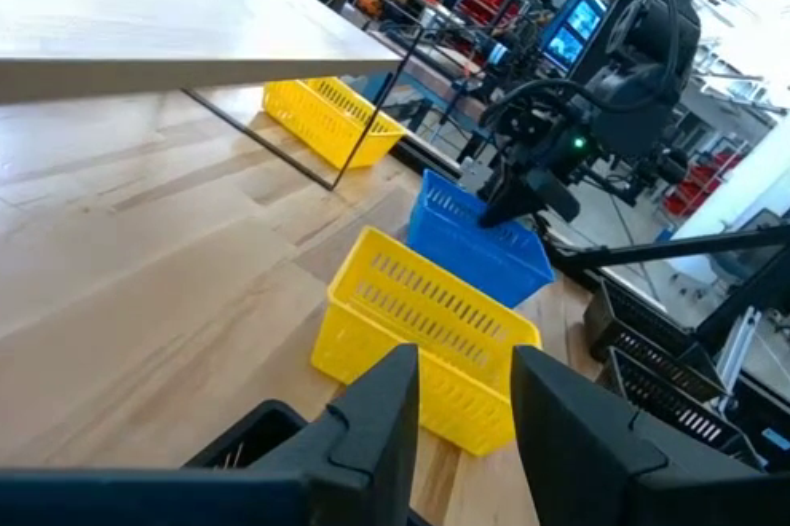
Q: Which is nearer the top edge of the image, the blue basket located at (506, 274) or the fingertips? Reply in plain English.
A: The blue basket located at (506, 274) is closer to the top edge than the fingertips.
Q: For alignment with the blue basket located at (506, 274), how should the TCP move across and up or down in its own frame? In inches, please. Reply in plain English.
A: To center the blue basket located at (506, 274) on the tool axis, the gripper moves 2.5 inches right and 4.1 inches down.
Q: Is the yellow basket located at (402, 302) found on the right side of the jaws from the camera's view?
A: No
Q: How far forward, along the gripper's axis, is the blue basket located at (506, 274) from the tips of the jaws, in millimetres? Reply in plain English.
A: The fingertips would come level with the blue basket located at (506, 274) after a forward move of 362 millimetres.
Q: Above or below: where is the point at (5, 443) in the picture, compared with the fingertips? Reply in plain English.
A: In the picture, the point at (5, 443) is below the fingertips.
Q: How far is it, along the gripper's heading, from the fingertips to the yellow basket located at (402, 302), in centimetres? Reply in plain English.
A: Depth-wise, along the approach, the yellow basket located at (402, 302) lies in front of the fingers by 27.4 centimetres.
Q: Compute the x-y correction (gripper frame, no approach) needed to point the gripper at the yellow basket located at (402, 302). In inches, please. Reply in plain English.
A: Aligning the claw with the yellow basket located at (402, 302) in the gripper's own frame takes 1.2 inches left and 3.8 inches down.
